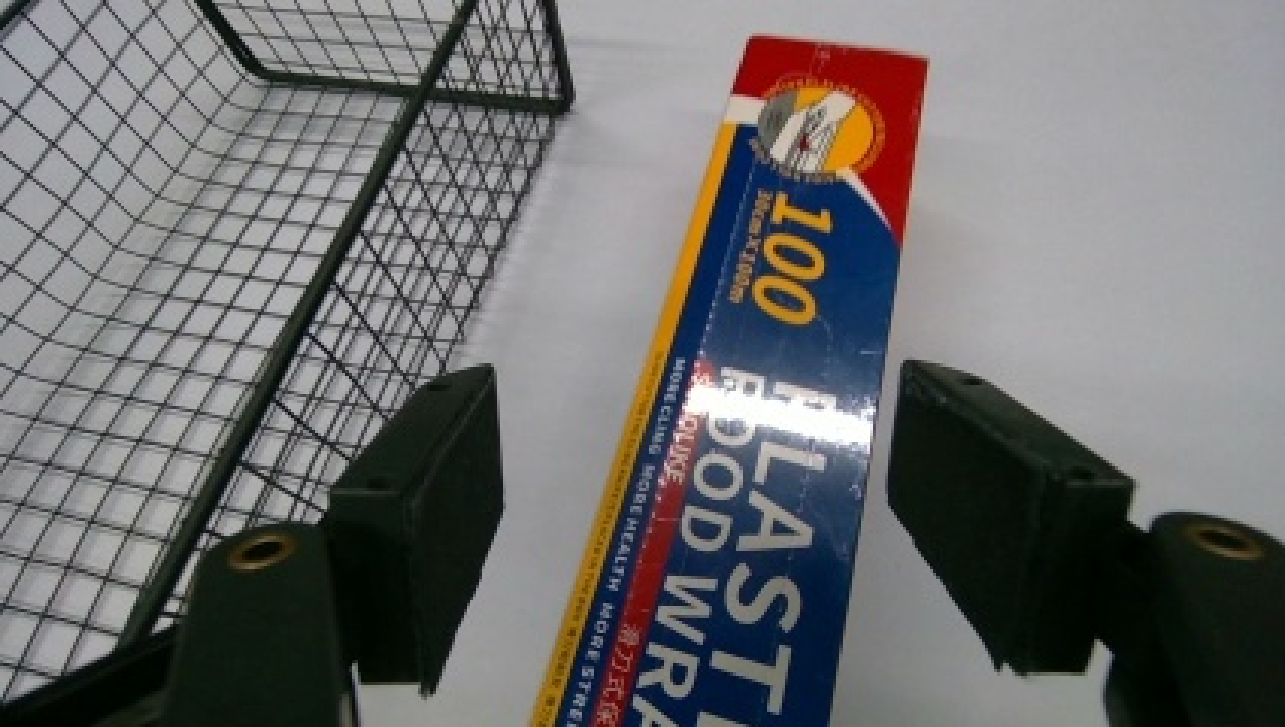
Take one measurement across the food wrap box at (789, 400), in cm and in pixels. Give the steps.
Physical size ≈ 5.0 cm
Endpoints: (642, 377), (875, 414)
Size in the image = √((875 - 642)² + (414 - 377)²) = 236 px
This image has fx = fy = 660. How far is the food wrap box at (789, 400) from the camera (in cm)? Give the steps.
Depth = focal length × physical size / size in the image = 660 × 5.0 / 236 = 14.0 cm
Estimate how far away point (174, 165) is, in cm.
26.7
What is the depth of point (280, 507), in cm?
19.4
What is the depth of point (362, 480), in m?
0.065
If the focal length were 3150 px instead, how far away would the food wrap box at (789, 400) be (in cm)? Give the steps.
Depth = focal length × physical size / size in the image = 3150 × 5.0 / 236 = 66.7 cm
